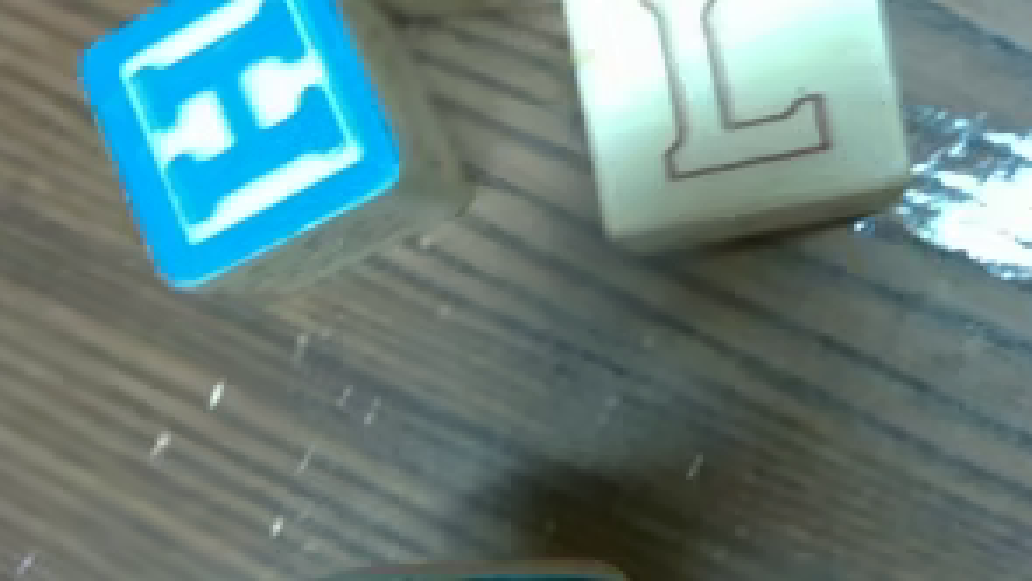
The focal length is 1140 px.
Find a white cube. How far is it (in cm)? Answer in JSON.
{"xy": [725, 19], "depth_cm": 11.3}
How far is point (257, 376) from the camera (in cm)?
15.6
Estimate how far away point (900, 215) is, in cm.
13.8
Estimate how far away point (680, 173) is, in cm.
11.4
